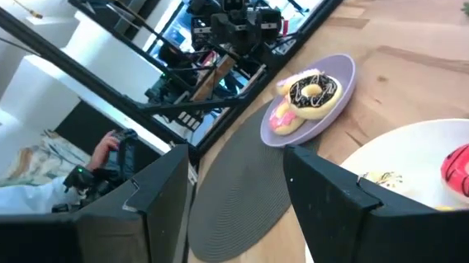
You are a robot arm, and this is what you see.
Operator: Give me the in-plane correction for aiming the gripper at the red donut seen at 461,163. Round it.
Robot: Just 0.17 m right and 0.05 m down.
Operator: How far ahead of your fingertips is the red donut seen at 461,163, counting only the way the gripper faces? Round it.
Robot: Approx. 0.08 m.
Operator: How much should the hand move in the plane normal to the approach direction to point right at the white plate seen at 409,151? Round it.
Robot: Go 0.17 m right and 0.07 m down.
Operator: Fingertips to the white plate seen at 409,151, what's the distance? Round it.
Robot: About 0.23 m.
